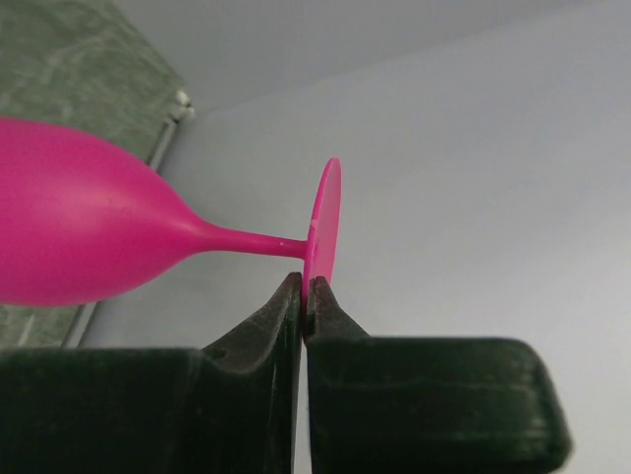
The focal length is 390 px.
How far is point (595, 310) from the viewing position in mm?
261

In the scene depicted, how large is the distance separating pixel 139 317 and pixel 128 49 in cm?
35.7

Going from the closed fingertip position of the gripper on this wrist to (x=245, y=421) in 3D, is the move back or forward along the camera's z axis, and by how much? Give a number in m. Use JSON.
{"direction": "back", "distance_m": 0.098}

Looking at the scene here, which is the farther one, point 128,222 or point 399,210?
point 399,210

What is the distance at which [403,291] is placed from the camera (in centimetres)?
32.5

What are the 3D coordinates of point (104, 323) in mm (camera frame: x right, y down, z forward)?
(-267, 108, 468)

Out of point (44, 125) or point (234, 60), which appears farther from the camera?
point (234, 60)

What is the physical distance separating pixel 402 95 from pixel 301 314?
0.39m

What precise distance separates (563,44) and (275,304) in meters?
0.42

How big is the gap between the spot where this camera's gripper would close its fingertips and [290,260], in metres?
0.25

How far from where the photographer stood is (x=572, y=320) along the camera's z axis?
0.865 feet

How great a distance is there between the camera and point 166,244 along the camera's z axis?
0.15 m

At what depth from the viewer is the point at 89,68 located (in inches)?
18.53

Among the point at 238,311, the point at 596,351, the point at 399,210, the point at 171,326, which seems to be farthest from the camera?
the point at 171,326

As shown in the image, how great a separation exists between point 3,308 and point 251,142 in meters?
0.33

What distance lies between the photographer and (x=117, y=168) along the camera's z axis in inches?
5.81

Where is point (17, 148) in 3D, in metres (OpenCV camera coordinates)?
(-0.107, -0.030, 0.134)

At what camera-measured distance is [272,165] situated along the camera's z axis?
1.595 feet

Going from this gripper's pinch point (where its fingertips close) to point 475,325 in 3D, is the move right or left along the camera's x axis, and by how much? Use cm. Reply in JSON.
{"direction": "right", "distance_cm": 11.7}

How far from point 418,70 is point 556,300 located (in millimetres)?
303

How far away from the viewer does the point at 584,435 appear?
0.23 metres

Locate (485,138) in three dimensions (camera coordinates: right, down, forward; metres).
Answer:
(0.154, -0.090, 0.364)

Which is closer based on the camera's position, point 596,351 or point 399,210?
point 596,351

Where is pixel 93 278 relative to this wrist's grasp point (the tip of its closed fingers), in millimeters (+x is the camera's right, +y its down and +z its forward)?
(-83, 0, -5)

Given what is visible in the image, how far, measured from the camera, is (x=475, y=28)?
431 mm

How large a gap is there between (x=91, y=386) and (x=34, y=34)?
0.54 metres

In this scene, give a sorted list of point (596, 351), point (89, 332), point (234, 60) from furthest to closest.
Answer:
point (234, 60) > point (89, 332) > point (596, 351)
